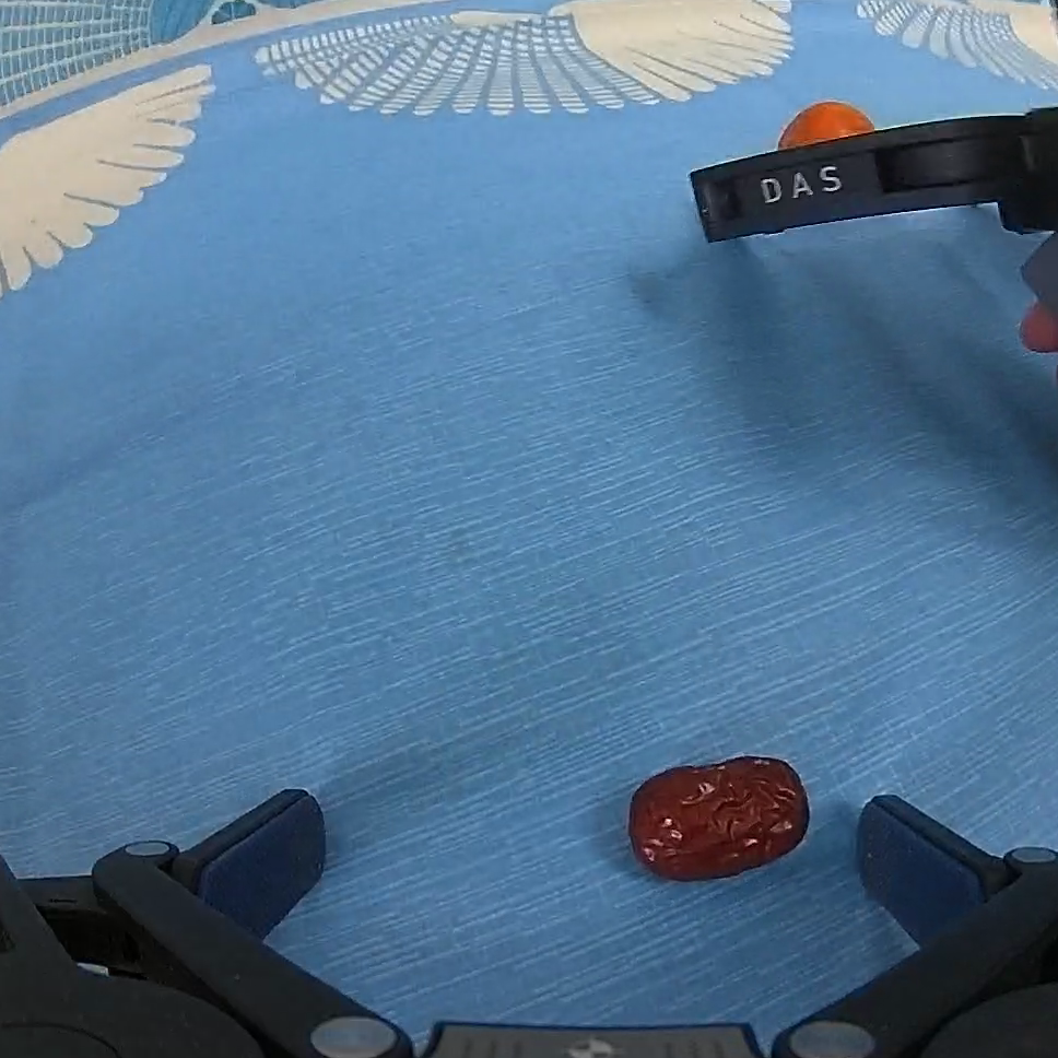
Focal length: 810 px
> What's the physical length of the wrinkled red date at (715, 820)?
around 3.1 centimetres
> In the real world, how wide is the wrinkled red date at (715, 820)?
Just about 1.9 centimetres.
